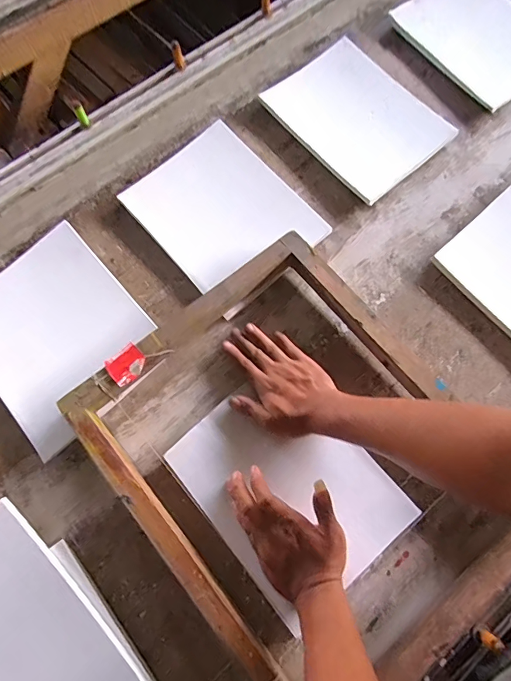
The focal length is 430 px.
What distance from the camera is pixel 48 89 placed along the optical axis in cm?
99.1

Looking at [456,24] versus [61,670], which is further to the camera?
[456,24]

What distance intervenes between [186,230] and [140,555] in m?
0.458

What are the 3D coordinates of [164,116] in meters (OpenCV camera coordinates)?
(-0.155, -0.383, 0.737)

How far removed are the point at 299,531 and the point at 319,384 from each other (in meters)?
0.178

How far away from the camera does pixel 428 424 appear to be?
0.404m

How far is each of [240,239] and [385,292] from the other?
23.4cm

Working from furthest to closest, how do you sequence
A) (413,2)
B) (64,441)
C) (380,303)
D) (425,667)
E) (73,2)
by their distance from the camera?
1. (73,2)
2. (413,2)
3. (380,303)
4. (64,441)
5. (425,667)

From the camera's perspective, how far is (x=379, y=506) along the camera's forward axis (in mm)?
547

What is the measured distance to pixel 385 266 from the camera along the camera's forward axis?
656mm

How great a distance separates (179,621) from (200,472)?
0.175 m

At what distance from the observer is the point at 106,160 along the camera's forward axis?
0.702 m

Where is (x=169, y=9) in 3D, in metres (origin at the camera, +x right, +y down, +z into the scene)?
(-0.251, -0.972, 1.266)

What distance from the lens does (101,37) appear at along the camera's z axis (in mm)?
1209

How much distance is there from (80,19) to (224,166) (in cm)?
53.3

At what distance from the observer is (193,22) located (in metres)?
1.284

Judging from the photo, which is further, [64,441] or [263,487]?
[64,441]

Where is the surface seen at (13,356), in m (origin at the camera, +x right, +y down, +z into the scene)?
(-0.337, 0.022, 0.601)

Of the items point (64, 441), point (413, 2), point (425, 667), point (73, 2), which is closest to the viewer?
point (425, 667)

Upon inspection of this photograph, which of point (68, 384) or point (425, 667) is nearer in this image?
point (425, 667)

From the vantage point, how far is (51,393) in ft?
1.939

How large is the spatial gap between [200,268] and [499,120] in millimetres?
557

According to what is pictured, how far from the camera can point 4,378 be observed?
0.590 metres
